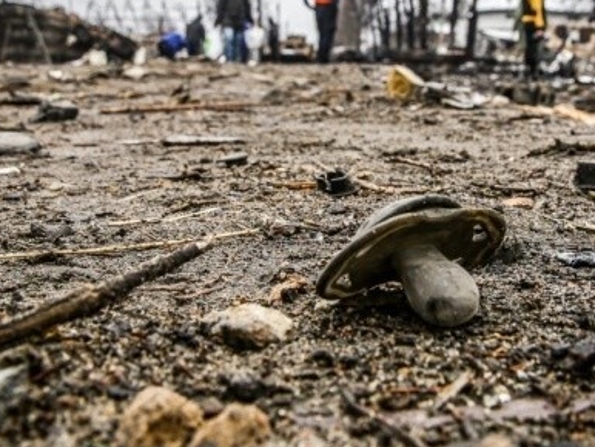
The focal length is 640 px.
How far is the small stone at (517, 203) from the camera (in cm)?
276.8
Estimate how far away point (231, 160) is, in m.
3.75
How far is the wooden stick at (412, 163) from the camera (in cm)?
367.1
